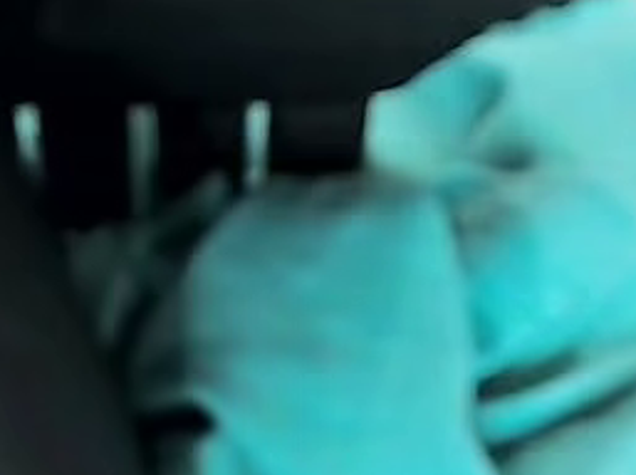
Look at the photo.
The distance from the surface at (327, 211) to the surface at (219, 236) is 1.5 cm.
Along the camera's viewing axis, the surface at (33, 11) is 6.0 cm out.
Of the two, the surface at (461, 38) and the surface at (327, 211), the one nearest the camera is the surface at (461, 38).
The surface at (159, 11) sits 6.2 cm from the camera.
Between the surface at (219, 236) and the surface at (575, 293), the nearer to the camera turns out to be the surface at (219, 236).
